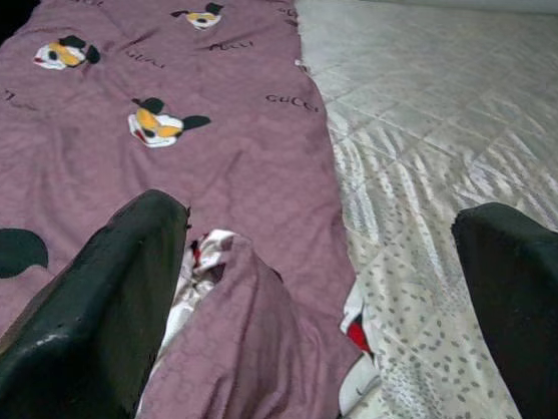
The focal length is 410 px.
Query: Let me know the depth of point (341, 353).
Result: 0.398 metres
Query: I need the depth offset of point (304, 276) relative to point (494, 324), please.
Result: 0.373 metres
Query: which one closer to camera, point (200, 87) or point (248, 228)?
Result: Point (248, 228)
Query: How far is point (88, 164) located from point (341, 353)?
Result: 0.416 metres
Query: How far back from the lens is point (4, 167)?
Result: 0.558 metres
